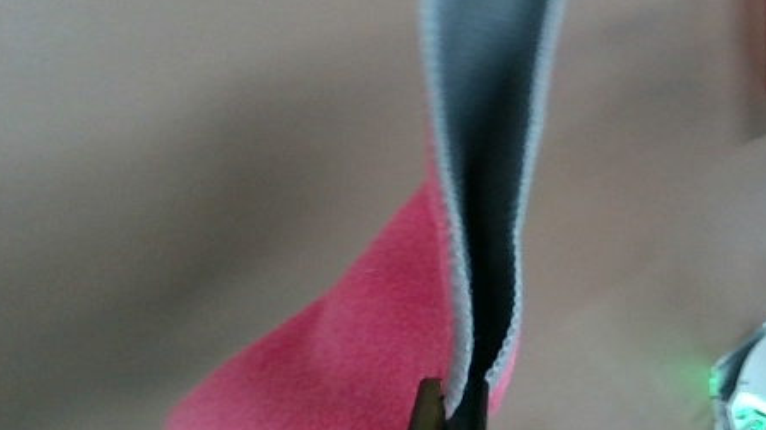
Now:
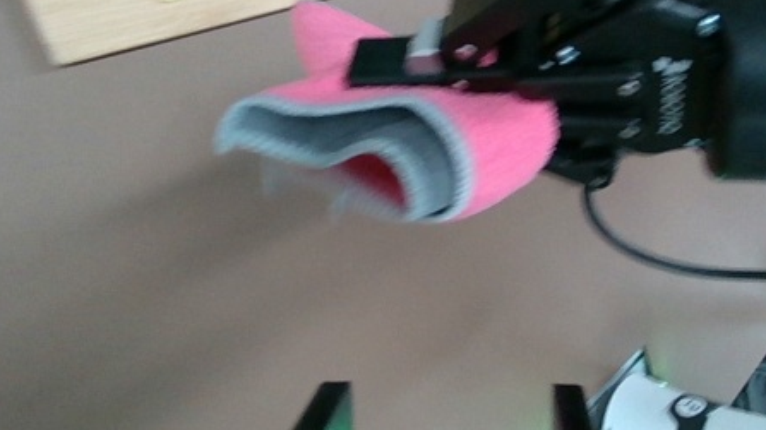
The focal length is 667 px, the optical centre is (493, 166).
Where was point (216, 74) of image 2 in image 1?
hidden
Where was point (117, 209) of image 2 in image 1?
[380, 114]
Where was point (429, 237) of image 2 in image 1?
[616, 174]
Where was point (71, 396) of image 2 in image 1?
[333, 269]
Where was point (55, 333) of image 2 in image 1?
[327, 214]
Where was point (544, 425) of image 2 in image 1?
[688, 367]
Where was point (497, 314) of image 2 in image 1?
[663, 256]
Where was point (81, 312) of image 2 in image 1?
[346, 200]
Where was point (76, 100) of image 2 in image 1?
[360, 14]
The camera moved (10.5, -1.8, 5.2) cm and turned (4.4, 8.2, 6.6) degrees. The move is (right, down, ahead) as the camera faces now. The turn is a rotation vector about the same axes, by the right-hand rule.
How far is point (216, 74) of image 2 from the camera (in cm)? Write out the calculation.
In image 1: hidden, so can't triangulate
Depth by eye ≈ 55.4 cm
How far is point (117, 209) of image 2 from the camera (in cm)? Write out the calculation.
In image 1: (380, 114)
Lens distortion: small
With the camera's turn undone = (380, 114) rotated by (-4.4, -8.2, -6.6) degrees = (277, 184)
Shift in x = 277 − 117 = 160 px
Pixels from centre = 277 − 493 = -216 px
Depth = (focal length × move right − pixels from centre × move ahead) / shift = (667 × 10.5 − (-216) × 5.2) / 160 = (7003.5 − (-1123.2)) / 160 = 8126.7 / 160 = 50.8 cm
